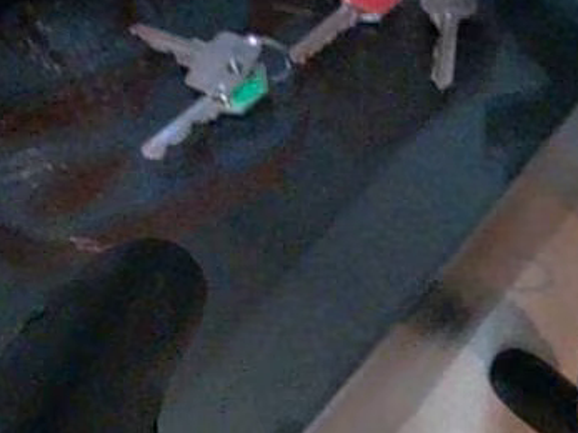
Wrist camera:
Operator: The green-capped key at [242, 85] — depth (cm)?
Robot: 23.4
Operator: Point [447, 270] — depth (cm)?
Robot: 21.3
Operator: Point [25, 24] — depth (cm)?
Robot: 26.1
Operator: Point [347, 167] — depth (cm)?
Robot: 22.6
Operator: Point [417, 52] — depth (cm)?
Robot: 23.9
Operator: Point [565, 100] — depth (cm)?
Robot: 22.8
